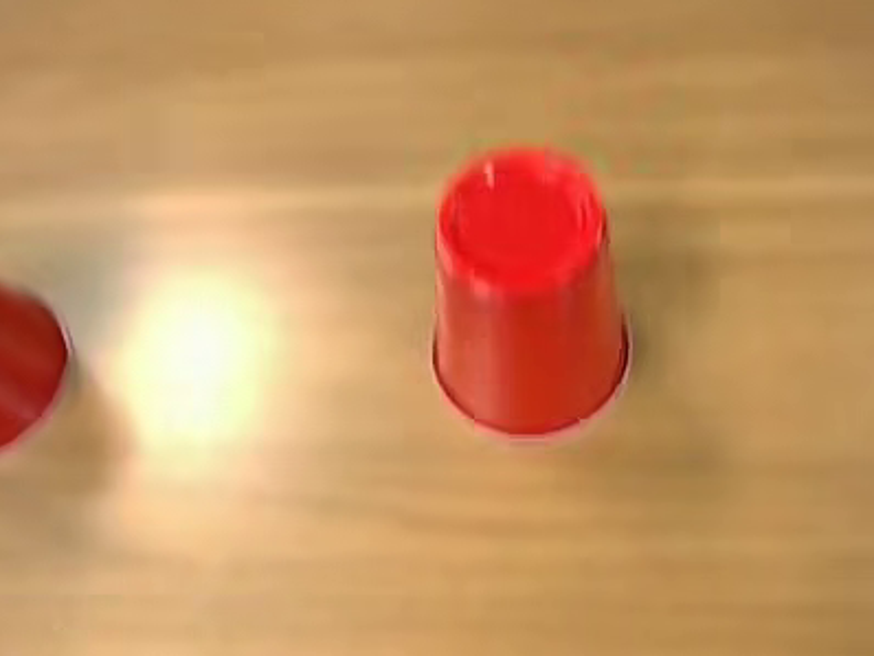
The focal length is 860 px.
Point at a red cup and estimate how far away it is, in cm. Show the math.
Position in the image: (532, 336)
Opposite edges: (438, 292), (613, 292)
Span in the image = 613 − 438 = 175 px
Real span ≈ 6.8 cm
Distance = focal length × real span ÷ span in the image = 860 × 6.8 ÷ 175 = 33.4 cm
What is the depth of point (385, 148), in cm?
45.8
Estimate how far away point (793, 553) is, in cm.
37.8
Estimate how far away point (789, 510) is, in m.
0.39
